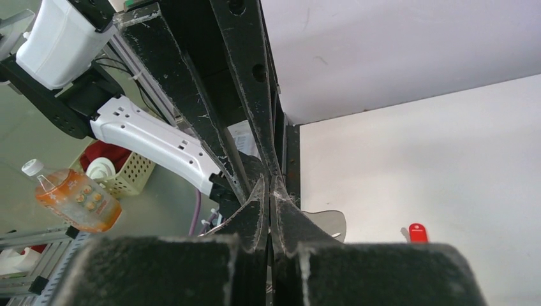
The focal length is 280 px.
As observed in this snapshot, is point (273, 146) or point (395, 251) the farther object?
point (273, 146)

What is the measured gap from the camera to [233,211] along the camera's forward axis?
40.7 cm

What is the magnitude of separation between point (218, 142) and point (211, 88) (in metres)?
0.03

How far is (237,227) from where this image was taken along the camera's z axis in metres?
0.08

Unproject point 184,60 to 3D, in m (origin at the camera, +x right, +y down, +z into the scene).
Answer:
(-0.042, -0.044, 0.130)

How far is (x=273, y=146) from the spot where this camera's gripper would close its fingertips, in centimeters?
2.0

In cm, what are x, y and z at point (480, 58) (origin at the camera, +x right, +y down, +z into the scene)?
(44.1, -20.2, 57.9)

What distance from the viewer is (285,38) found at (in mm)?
581

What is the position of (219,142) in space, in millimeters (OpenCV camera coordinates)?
(-29, -6, 151)

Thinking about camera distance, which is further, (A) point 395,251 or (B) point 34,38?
(B) point 34,38

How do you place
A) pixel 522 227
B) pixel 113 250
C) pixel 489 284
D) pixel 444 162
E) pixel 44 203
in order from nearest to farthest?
pixel 113 250 → pixel 489 284 → pixel 522 227 → pixel 444 162 → pixel 44 203

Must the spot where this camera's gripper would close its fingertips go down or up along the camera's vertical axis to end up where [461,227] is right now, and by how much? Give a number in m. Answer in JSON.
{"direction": "down", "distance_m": 0.089}

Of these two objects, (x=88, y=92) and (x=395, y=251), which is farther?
(x=88, y=92)

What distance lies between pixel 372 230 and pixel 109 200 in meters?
0.55

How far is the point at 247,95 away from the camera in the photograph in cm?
14.1

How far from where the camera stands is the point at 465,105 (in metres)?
0.54

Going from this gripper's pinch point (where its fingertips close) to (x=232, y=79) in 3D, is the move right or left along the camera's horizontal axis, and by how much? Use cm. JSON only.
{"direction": "left", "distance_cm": 2.0}

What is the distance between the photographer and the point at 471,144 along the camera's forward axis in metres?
0.47

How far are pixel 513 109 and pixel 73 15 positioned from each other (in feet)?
2.20

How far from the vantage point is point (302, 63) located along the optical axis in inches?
24.24

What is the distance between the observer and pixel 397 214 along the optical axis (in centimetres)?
42.9

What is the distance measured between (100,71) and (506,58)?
0.77m

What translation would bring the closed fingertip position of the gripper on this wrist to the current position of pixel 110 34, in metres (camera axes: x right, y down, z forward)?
(-0.165, -0.139, 0.131)

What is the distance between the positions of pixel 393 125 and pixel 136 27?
0.54 meters

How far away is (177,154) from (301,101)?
0.38 meters

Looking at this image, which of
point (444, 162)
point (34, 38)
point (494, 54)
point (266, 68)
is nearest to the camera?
point (266, 68)

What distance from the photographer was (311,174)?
0.54 metres
